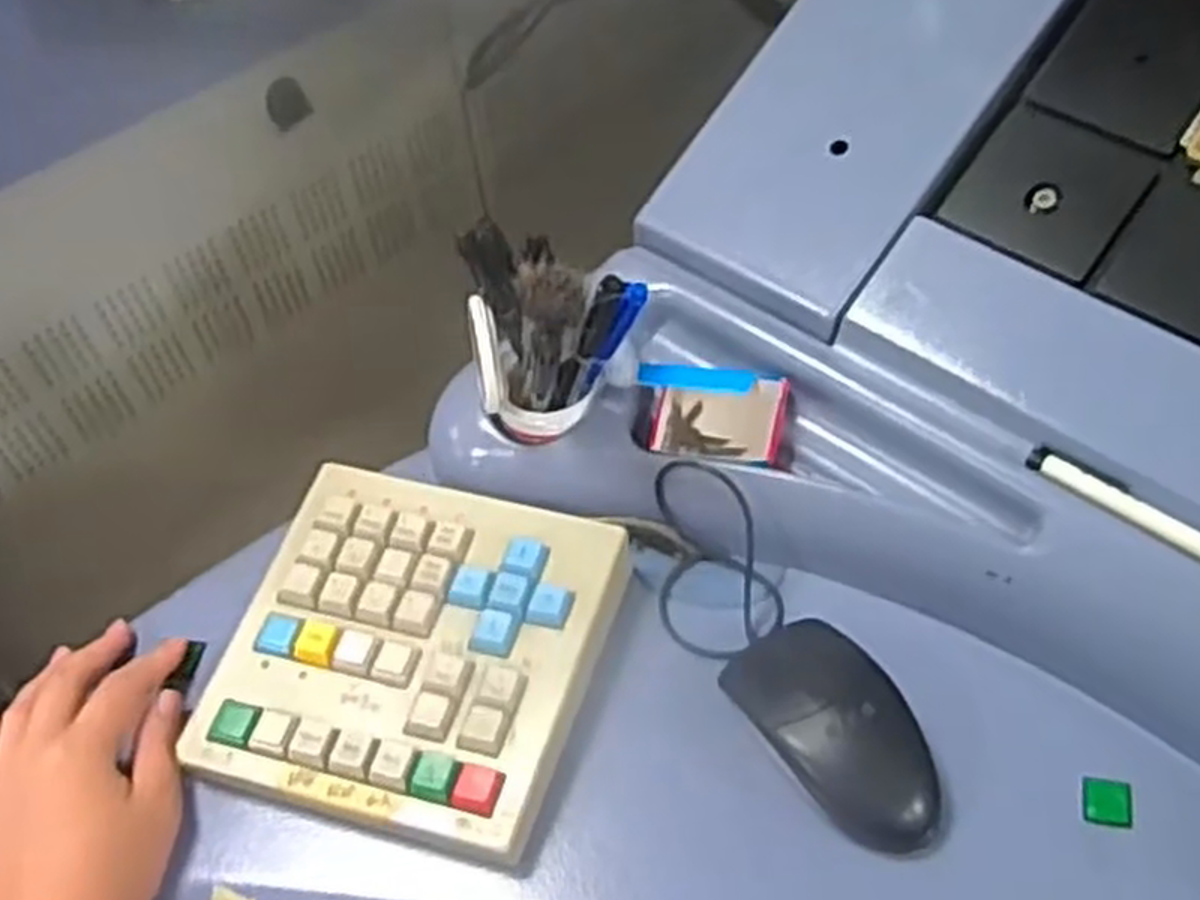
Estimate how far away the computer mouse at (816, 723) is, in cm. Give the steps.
Opposite edges: (760, 636), (932, 843)
Real size: about 11.5 cm
Size in pixels = sqrt((932 - 760)^2 + (843 - 636)^2) = 269 px
Focal length: about 1110 px
Distance = focal length * real size / size in pixels = 1110 * 11.5 / 269 = 47.5 cm
